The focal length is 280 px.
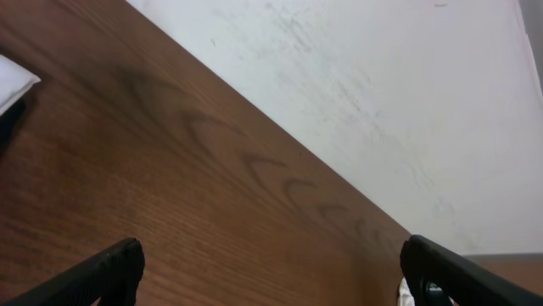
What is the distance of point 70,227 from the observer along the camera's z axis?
0.248 metres

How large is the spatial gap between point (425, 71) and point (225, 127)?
11.66 inches

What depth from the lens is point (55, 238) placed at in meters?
0.238

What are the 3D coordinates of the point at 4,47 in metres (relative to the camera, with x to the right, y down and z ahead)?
(-0.246, -0.097, 0.250)

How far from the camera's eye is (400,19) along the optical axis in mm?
327

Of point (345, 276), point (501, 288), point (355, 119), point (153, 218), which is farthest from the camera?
point (345, 276)

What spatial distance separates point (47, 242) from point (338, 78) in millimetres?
386

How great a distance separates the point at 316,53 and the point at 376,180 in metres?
0.360

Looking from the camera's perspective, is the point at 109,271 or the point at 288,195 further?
the point at 288,195

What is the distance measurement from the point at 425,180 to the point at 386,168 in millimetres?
98

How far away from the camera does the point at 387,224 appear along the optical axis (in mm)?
749

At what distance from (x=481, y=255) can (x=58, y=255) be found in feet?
3.741

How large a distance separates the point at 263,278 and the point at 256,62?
312 mm

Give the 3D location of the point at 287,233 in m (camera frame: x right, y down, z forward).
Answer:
(0.022, 0.131, 0.454)

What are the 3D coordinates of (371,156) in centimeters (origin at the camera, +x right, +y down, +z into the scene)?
(19.6, 0.7, 55.5)

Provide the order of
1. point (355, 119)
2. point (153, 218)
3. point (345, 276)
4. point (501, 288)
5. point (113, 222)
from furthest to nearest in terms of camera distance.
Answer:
point (345, 276) → point (355, 119) → point (153, 218) → point (113, 222) → point (501, 288)

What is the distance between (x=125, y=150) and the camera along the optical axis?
30.2 centimetres

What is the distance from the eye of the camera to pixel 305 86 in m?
0.429

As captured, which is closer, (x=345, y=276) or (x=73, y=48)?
(x=73, y=48)

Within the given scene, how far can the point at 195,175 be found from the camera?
358mm

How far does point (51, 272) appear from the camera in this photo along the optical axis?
0.230 m

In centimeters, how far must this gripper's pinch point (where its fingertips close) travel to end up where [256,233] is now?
32.3

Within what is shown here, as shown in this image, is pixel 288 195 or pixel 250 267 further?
pixel 288 195

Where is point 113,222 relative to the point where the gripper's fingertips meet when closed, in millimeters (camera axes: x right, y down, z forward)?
(-160, 35, 179)

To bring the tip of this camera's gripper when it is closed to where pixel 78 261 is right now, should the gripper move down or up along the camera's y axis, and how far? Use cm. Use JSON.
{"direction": "down", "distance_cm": 6.3}

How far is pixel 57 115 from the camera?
26.4 cm

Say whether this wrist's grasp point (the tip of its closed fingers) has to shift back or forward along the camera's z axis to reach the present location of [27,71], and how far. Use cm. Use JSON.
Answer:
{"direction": "forward", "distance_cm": 11.4}
